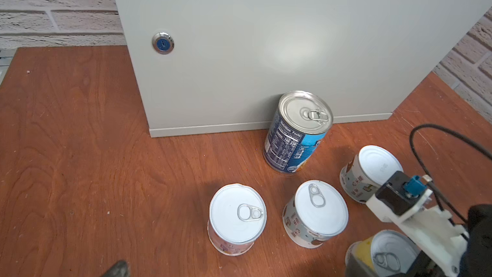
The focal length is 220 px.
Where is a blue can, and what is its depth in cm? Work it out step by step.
Location: (297, 130)
Edges: (271, 124), (321, 141)
Size in the image = √((321 − 271)² + (141 − 124)²) = 53 px
Actual size ≈ 8.0 cm
Distance = focal length × actual size ÷ size in the image = 220 × 8.0 ÷ 53 = 33.2 cm
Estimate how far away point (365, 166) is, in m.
0.354
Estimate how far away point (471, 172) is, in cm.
46.5
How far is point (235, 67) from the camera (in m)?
0.324
